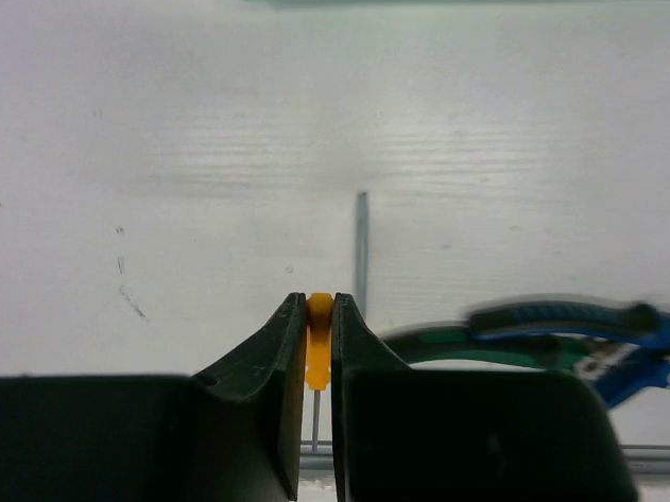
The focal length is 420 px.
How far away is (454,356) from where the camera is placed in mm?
235

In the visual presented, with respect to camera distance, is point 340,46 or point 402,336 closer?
point 340,46

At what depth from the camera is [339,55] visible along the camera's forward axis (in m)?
0.177

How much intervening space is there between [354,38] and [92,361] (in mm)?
248

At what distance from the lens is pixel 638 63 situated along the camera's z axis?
17.6cm

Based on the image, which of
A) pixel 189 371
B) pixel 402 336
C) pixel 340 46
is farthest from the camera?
pixel 189 371

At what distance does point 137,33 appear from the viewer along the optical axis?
0.574 feet

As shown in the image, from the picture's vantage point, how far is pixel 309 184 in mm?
205

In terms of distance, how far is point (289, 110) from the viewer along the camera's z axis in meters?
0.189

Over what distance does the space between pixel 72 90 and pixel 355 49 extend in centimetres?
12.8

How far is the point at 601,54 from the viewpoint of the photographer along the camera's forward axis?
17.4cm

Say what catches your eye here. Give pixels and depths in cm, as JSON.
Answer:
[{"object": "tiny orange-yellow precision screwdriver", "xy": [320, 340], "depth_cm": 13.9}]

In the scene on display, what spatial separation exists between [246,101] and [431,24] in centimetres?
8.5

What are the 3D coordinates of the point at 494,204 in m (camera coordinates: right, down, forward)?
(0.080, -0.023, 0.207)

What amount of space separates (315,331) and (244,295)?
109 millimetres

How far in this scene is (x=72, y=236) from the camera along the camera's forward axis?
0.222m

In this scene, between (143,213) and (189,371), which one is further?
(189,371)

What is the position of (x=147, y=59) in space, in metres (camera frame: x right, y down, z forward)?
(-0.082, -0.083, 0.180)
